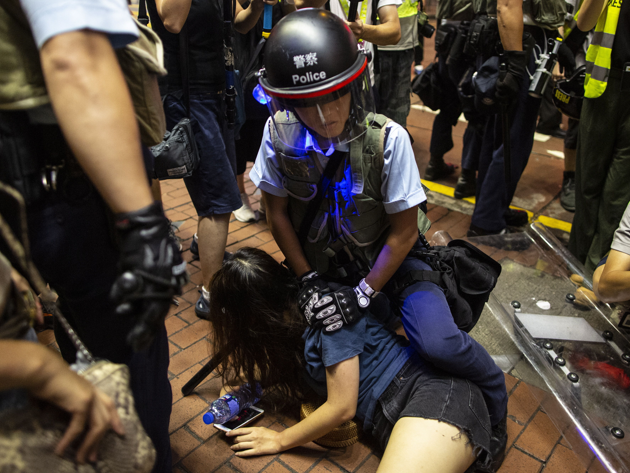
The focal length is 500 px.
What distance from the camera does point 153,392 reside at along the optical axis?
149cm

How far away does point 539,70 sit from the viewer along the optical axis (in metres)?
3.39

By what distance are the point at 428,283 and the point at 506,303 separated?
1.12 m

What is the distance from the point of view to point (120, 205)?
3.44ft

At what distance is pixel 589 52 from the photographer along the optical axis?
121 inches

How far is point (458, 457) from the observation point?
73.4 inches

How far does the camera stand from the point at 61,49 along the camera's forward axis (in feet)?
3.23

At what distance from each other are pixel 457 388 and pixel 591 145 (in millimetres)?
2087

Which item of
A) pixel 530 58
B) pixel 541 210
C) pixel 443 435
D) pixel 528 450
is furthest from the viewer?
pixel 541 210

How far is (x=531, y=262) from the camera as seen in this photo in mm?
3403

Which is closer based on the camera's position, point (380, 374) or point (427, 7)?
point (380, 374)

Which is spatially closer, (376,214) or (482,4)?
(376,214)

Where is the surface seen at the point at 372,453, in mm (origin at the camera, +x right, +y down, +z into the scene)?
(250, 947, 2194)

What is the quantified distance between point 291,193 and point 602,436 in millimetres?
1718

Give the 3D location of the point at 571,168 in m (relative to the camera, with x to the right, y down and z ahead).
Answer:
(2.28, -0.61, 4.43)

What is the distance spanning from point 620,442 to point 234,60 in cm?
268

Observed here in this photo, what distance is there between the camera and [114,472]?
1.06m

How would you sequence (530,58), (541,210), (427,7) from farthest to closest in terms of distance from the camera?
(427,7), (541,210), (530,58)

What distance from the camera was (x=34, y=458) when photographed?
0.94 m

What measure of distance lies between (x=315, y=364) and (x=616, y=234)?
5.65 ft

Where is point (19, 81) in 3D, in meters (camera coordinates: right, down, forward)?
(-0.62, -0.32, 1.07)

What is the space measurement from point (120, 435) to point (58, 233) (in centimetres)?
48
